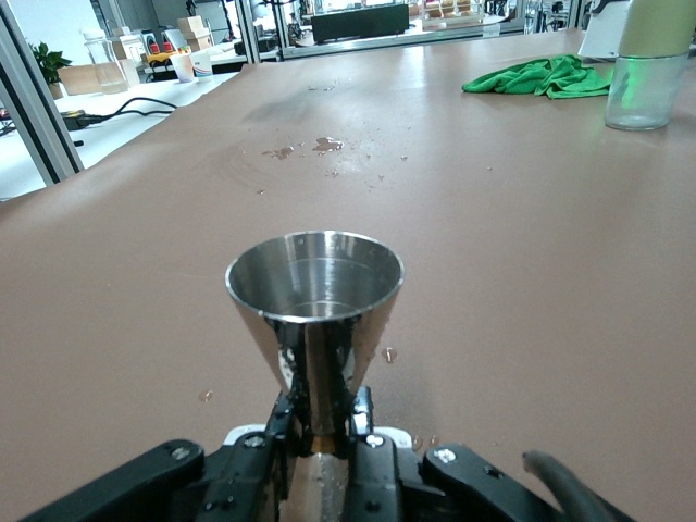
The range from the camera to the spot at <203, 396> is 0.236m.
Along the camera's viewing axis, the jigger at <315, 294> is 0.139m out.
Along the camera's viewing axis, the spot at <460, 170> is 0.480m out.
